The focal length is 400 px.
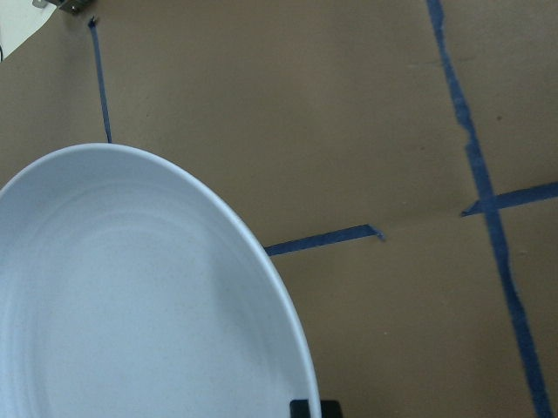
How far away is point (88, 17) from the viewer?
1.742 feet

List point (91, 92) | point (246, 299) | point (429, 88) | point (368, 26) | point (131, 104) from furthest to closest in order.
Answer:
point (91, 92) → point (131, 104) → point (368, 26) → point (429, 88) → point (246, 299)

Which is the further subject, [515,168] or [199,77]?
[199,77]

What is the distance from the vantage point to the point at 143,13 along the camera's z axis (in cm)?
47.6

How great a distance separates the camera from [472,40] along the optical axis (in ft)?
0.954

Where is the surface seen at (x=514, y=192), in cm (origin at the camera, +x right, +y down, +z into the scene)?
(16.1, -1.1, 27.6)

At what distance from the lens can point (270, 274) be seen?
0.145m

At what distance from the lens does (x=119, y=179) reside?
177 millimetres

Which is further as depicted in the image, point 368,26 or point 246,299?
point 368,26

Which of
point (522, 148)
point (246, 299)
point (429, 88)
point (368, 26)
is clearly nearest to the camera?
point (246, 299)

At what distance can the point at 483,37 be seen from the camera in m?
0.287

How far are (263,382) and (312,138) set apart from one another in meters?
0.238

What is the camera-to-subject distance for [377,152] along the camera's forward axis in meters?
0.326

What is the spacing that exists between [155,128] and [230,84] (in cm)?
11.4

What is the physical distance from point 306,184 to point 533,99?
179 millimetres

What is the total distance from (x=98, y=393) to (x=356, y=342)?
203 millimetres

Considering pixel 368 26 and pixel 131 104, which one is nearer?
pixel 368 26

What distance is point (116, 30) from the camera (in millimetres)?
501

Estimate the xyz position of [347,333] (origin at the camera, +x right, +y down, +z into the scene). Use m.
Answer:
(0.056, 0.105, 0.336)

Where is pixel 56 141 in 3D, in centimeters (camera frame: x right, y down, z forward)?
(-31.5, -9.3, 56.7)

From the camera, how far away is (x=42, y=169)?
179 mm

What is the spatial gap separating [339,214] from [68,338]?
21.7 cm

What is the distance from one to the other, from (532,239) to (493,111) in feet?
0.302
